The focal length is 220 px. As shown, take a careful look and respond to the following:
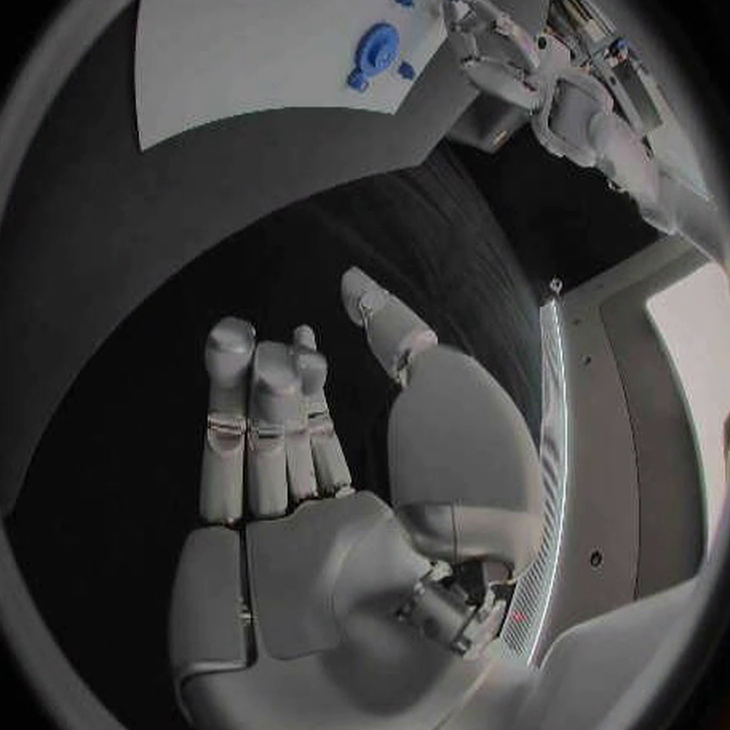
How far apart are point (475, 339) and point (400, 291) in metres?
0.599

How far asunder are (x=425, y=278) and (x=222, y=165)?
1088mm

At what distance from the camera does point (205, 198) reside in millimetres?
171

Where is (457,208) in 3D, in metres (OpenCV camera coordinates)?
(0.848, -1.137, 1.667)

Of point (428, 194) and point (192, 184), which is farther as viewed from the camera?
point (428, 194)

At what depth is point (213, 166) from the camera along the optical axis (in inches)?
5.89

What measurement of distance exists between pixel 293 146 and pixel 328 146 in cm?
7.7

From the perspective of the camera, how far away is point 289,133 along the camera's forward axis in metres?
0.194

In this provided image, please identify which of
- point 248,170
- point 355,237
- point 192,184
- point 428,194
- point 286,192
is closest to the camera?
point 192,184

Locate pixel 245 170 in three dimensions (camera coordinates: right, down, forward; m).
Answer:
(-0.137, -0.184, 0.189)

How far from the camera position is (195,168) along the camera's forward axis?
13.3 cm

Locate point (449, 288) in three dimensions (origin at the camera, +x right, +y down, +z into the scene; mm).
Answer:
(514, -372, 1221)

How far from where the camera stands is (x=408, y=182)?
1.325 meters

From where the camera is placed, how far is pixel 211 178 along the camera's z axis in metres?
0.158

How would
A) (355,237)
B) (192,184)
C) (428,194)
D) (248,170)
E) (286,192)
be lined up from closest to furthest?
(192,184), (248,170), (286,192), (355,237), (428,194)

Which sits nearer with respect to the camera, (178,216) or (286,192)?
(178,216)

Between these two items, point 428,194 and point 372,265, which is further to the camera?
point 428,194

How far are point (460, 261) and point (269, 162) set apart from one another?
1.489 m

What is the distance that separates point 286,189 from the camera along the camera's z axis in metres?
0.284

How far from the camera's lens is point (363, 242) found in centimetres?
94.3

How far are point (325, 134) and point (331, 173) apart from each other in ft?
0.348

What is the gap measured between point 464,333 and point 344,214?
83.8 centimetres

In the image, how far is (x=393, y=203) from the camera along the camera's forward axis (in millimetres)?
1155
